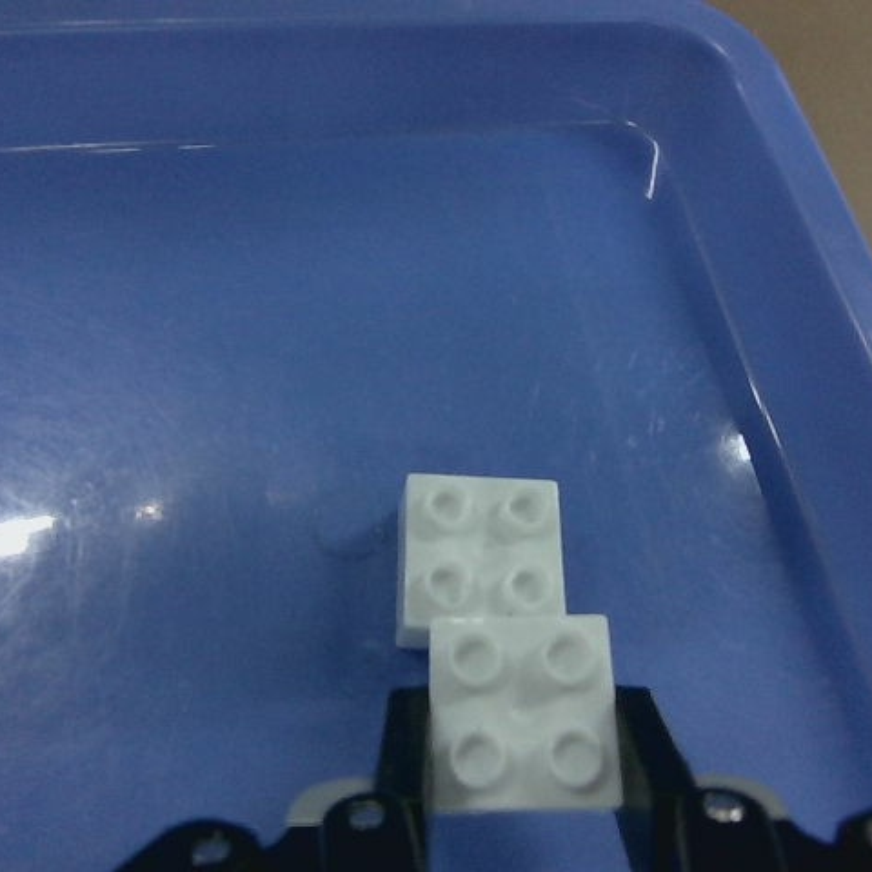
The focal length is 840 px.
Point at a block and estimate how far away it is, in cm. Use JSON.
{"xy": [520, 685], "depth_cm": 14.4}
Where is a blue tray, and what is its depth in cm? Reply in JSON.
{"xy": [222, 273], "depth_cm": 21.0}
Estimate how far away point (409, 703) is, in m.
0.144
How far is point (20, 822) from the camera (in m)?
0.152
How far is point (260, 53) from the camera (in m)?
0.215
